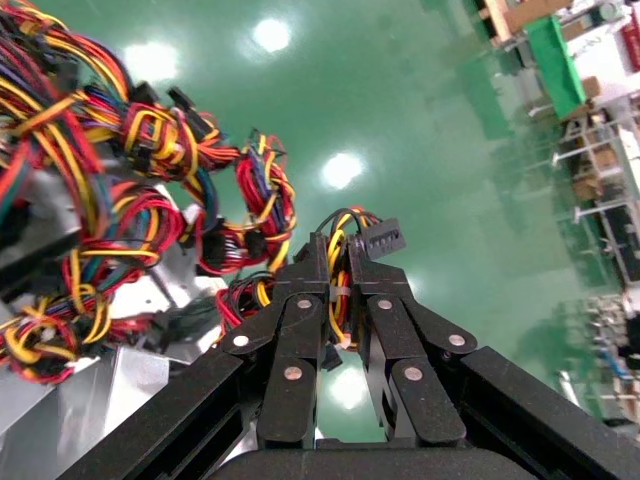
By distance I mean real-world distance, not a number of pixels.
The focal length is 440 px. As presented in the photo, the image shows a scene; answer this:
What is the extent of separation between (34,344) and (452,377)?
0.19 meters

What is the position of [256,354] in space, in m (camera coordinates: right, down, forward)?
(-0.015, 0.026, 0.099)

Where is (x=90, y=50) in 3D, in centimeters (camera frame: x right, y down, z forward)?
(-17.1, -14.1, 31.8)

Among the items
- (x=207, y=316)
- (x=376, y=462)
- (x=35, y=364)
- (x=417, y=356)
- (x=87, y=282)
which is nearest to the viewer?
(x=376, y=462)

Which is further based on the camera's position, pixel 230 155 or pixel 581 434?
pixel 230 155

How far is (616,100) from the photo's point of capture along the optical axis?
192.79 inches

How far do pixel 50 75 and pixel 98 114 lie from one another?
31mm

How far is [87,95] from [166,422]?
0.24 metres

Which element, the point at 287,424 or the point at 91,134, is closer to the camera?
the point at 287,424

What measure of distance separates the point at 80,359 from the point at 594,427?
23.2 centimetres

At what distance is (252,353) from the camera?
0.321 ft

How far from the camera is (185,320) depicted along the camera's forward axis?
1.011 feet

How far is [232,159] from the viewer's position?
0.33 m

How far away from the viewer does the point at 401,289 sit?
0.403 ft

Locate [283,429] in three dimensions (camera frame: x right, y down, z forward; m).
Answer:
(-0.006, 0.033, 0.075)

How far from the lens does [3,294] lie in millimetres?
230

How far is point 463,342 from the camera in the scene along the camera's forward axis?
0.328ft

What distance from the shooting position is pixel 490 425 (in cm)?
9.1

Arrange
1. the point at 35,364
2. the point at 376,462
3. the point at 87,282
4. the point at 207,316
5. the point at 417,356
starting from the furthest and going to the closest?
the point at 207,316, the point at 87,282, the point at 35,364, the point at 417,356, the point at 376,462

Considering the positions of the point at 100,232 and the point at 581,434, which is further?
the point at 100,232

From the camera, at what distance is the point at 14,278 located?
0.800 ft

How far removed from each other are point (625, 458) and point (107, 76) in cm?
35.6

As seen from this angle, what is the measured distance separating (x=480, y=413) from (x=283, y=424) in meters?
0.04
